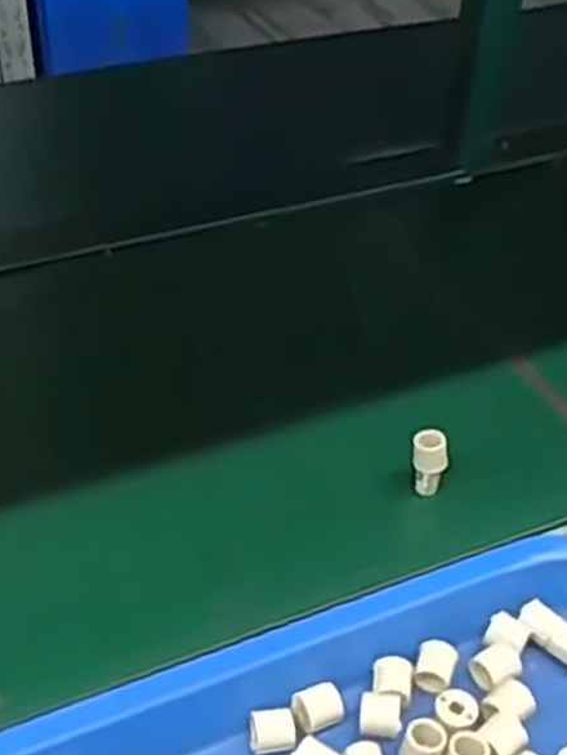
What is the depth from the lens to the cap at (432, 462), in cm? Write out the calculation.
Edges: (429, 428), (429, 497)
Real span across the view ~ 4.2 cm
Span in pixels = 497 - 428 = 69 px
Focal length ~ 990 px
Distance from the camera = focal length * real span / span in pixels = 990 * 4.2 / 69 = 60.3 cm
